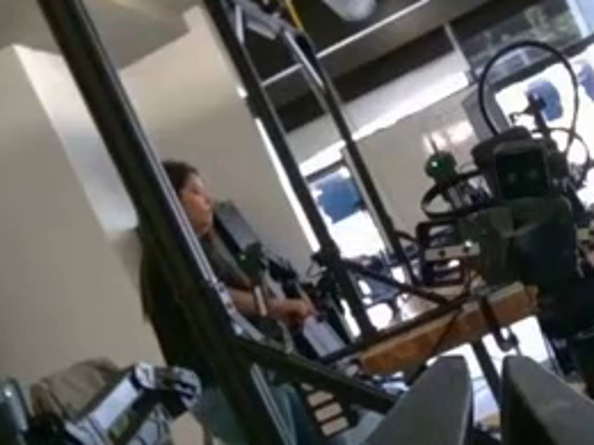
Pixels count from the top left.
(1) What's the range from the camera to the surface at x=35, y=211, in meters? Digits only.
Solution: 4.507
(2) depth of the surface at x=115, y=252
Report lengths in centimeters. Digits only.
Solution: 434.4
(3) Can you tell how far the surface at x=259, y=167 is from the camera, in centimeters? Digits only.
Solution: 455.5
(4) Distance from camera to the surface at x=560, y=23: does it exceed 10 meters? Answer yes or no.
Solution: No
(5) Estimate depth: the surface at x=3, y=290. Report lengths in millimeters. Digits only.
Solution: 4556
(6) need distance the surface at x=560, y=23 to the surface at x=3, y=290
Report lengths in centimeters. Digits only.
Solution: 369.2
